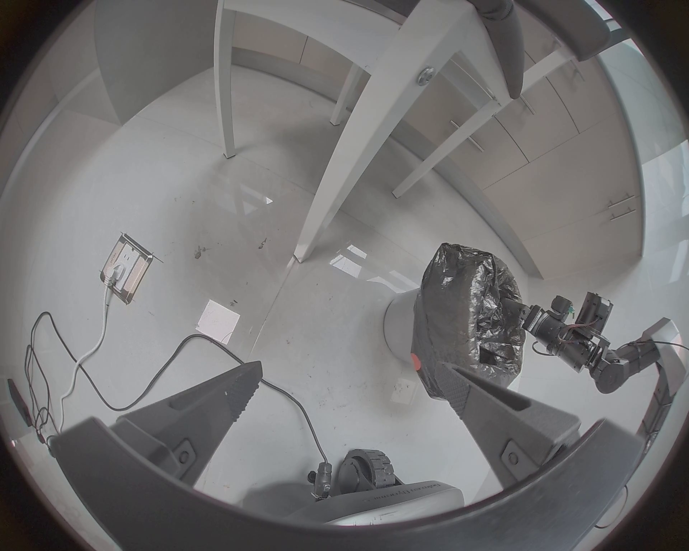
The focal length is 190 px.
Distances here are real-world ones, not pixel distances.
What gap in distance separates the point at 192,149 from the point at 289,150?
0.868 ft

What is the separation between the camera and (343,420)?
1.174ft

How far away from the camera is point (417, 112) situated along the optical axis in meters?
0.46

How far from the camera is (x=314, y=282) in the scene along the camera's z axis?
0.40 metres

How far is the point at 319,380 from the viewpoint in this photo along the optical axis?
1.186ft

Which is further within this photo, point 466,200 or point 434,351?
point 466,200

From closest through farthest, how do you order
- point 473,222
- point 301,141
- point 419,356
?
point 419,356
point 301,141
point 473,222

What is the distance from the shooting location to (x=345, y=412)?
36.4 cm

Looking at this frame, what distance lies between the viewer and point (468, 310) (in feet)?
0.71

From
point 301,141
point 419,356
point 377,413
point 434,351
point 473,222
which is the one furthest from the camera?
point 473,222

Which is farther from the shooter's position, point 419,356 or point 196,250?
point 196,250

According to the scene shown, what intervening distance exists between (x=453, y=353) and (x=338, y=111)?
703 millimetres

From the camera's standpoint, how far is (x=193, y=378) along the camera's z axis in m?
0.27

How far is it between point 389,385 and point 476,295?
0.32 meters

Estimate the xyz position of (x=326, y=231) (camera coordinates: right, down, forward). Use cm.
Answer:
(-4.3, -10.5, 43.5)

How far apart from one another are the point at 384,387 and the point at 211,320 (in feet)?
1.37

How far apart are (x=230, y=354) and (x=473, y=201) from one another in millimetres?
1038

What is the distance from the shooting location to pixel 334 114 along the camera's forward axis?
0.49 metres

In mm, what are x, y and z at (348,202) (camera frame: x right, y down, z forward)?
(10, -197, 477)

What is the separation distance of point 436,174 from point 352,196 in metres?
0.47

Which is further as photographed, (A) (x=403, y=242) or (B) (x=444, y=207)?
(B) (x=444, y=207)

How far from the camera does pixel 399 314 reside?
38.8cm

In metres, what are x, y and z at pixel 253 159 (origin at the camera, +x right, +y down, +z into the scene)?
(-0.235, -0.298, 0.399)
